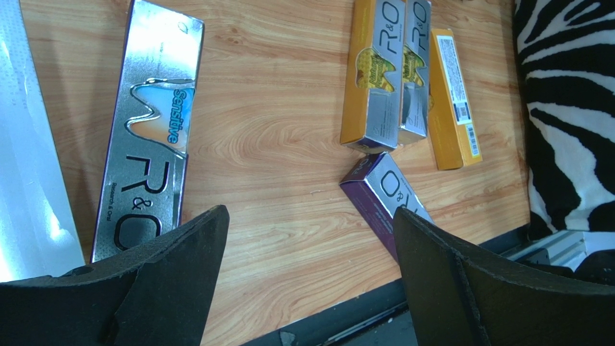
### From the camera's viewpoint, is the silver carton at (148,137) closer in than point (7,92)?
Nope.

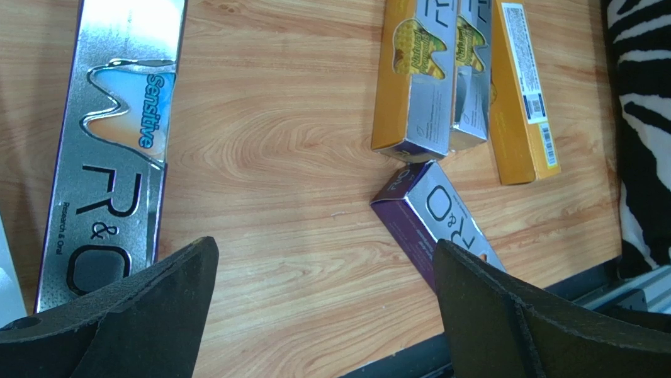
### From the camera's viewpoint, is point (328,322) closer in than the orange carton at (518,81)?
Yep.

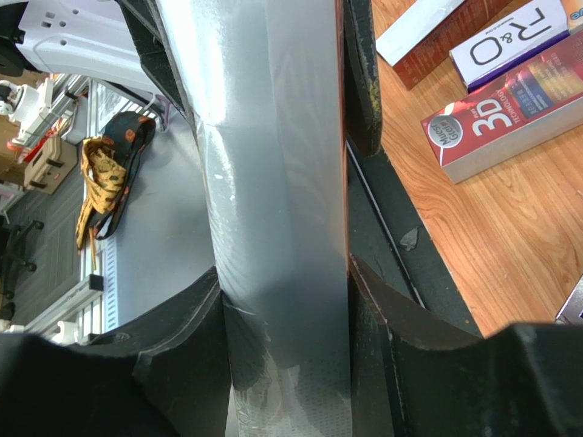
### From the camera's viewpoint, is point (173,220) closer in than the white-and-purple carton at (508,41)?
Nope.

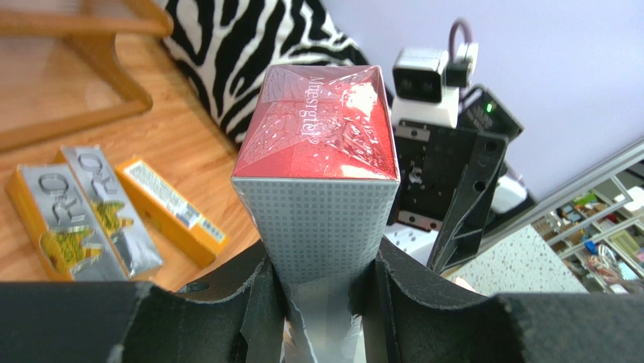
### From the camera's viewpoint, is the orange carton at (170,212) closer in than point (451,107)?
Nope.

